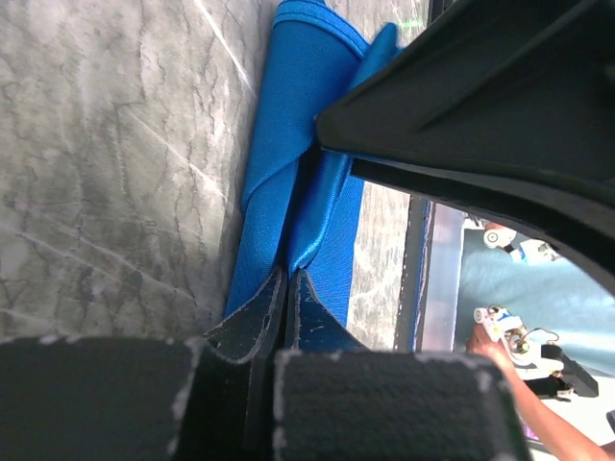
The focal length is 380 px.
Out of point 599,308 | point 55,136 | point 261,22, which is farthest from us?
point 599,308

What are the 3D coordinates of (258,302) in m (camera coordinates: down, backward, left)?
(0.019, -0.105, 0.013)

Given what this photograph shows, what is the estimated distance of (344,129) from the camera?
11.7 centimetres

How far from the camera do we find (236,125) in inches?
5.03

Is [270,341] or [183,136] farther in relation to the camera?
[183,136]

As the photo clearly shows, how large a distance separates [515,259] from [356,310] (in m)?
0.831

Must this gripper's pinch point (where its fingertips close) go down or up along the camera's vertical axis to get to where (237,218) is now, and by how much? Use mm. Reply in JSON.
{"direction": "up", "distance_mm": 23}

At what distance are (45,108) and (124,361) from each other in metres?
0.067

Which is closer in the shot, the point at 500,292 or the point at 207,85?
the point at 207,85

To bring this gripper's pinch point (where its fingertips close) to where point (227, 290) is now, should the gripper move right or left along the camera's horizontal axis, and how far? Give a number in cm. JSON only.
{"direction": "left", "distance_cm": 2.2}

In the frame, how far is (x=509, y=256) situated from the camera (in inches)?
36.75

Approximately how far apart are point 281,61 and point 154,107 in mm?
54

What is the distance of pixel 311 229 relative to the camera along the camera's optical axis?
0.140 m

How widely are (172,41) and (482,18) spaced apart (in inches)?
3.32

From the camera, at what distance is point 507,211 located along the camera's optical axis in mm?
118

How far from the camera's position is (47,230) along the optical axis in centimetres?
7.7

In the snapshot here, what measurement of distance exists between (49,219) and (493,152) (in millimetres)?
103

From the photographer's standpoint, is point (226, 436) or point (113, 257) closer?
point (226, 436)

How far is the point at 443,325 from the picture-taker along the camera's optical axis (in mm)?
629

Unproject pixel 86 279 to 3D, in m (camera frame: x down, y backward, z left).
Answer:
(0.011, -0.085, 0.050)

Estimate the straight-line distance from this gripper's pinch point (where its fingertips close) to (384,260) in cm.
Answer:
16.5

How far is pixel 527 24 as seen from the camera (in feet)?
0.318

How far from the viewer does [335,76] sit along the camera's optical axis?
137 millimetres

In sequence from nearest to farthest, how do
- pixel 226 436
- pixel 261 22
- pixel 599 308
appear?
pixel 226 436 → pixel 261 22 → pixel 599 308

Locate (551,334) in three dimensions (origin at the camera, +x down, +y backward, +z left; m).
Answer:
(0.241, -0.880, -0.579)

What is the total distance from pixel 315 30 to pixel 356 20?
3.76 inches

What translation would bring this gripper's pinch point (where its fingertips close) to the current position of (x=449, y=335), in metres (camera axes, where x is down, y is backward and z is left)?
(0.178, -0.565, -0.279)
